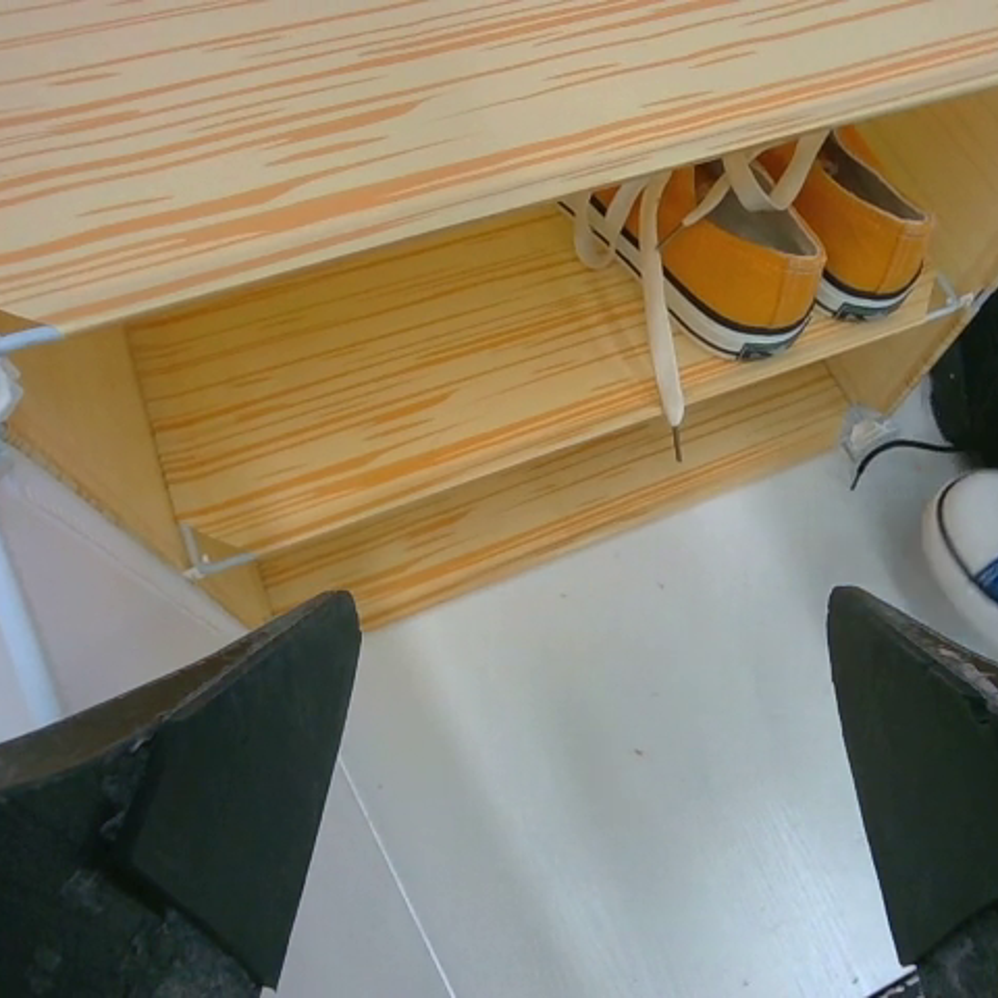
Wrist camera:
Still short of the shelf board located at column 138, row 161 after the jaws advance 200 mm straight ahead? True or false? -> false
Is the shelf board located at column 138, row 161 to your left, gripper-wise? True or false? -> true
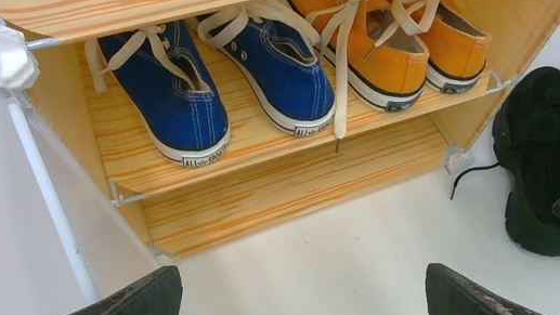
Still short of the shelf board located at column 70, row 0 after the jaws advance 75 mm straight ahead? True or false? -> true
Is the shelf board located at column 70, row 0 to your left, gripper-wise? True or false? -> true
